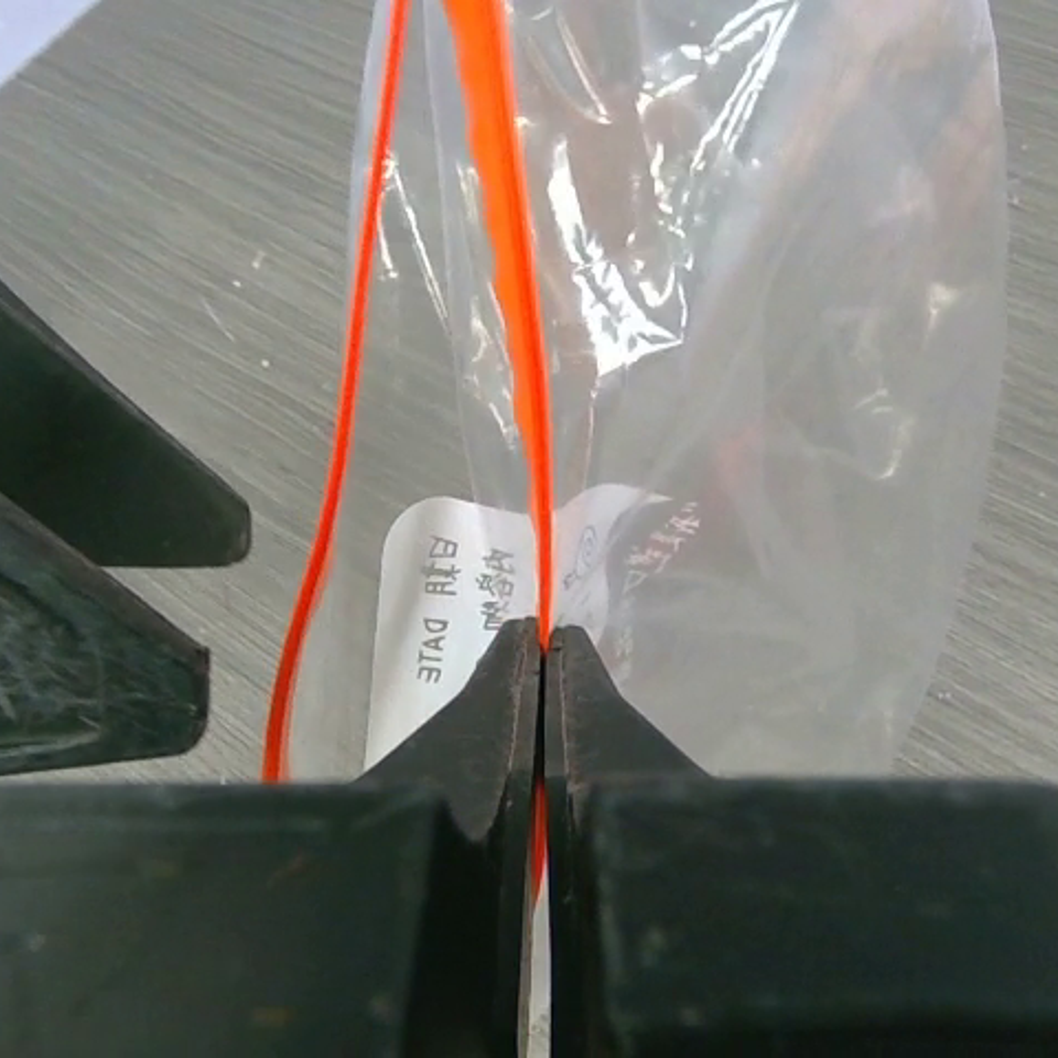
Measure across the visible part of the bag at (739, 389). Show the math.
Physical size ≈ 29.8 cm
Opposite edges: (344, 389), (997, 389)
Apparent size = 997 - 344 = 653 px
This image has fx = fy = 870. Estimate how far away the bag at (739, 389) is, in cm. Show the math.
Depth = focal length × physical size / apparent size = 870 × 29.8 / 653 = 39.7 cm
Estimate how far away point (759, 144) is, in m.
0.43
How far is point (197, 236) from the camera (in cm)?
46.6
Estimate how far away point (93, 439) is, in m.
0.16
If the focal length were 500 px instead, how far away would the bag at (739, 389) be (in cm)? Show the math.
Depth = focal length × physical size / apparent size = 500 × 29.8 / 653 = 22.8 cm
